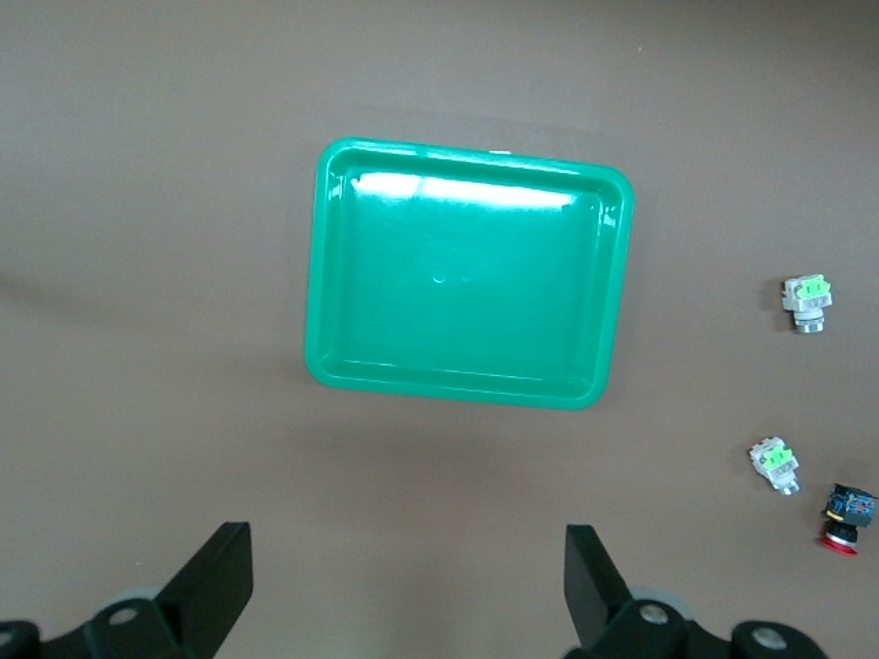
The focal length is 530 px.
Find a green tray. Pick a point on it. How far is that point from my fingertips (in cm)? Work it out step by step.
Where the fingertips would meet: pixel (410, 536), depth ≈ 16.4 cm
Green tray: pixel (469, 268), depth ≈ 59.4 cm
Ahead = object depth − fingertip depth = 59.4 − 16.4 = 43.0 cm
Right of the fingertips ≈ 3.8 cm
Down from the fingertips ≈ -13.7 cm
Straight-line distance = √(ahead² + right² + down²) = √(43.0² + 3.8² + (-13.7)²) = 45.3 cm
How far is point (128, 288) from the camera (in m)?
0.588
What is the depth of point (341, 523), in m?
0.647
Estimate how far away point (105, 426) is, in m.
0.617
